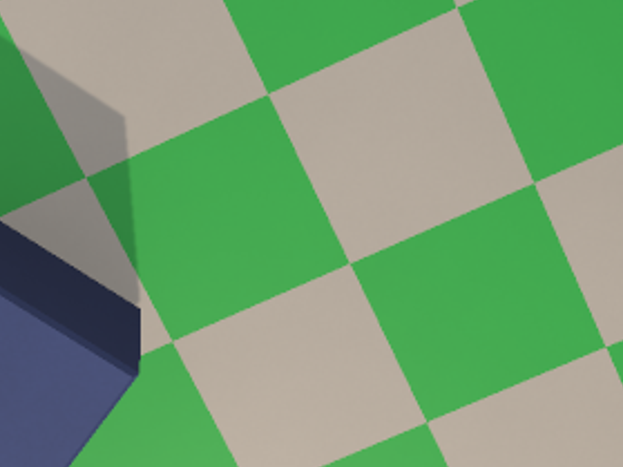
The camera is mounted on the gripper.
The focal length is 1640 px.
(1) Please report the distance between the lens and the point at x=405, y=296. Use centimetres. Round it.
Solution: 27 cm
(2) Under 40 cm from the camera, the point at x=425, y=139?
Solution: Yes
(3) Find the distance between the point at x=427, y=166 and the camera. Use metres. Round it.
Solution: 0.26 m
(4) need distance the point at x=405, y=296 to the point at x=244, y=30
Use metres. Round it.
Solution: 0.05 m
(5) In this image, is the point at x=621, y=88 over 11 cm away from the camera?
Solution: Yes
